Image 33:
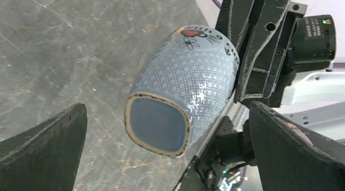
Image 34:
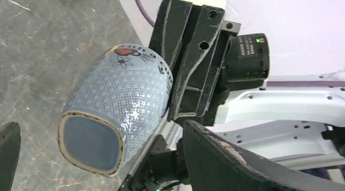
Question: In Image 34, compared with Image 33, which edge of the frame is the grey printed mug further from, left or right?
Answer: Right.

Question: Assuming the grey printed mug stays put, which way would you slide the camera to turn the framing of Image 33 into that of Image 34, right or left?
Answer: Right.

